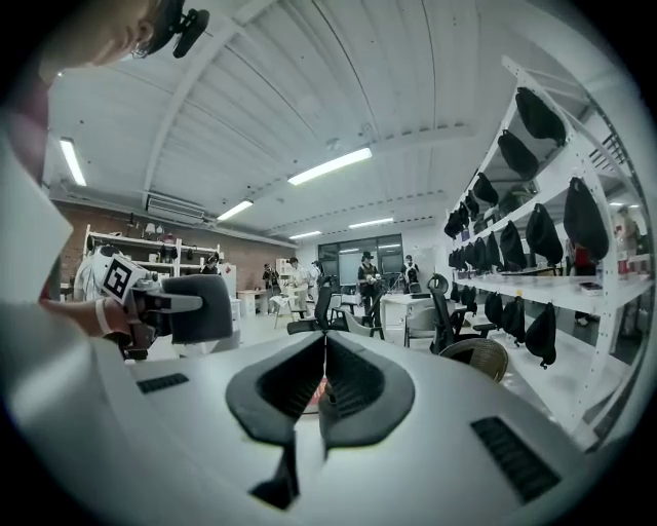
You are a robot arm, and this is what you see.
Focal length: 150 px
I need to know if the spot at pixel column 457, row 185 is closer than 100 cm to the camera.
No.
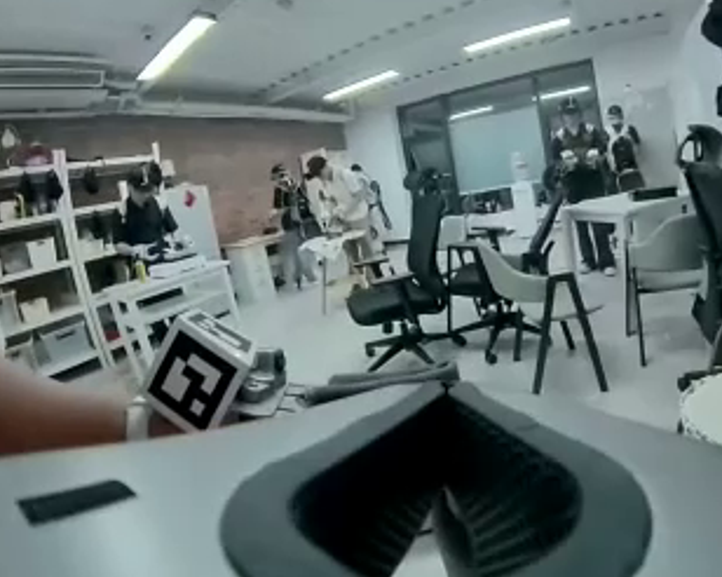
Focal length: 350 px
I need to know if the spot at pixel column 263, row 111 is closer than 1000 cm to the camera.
Yes.
